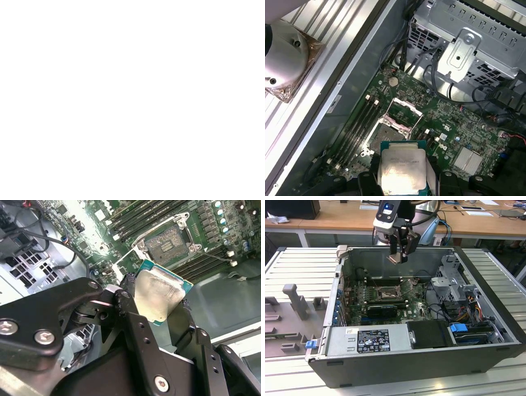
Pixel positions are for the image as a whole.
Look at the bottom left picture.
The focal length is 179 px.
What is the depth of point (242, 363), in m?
0.103
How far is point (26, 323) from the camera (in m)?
0.061
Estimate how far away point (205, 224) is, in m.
0.275
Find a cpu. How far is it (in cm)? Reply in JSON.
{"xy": [158, 292], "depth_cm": 14.4}
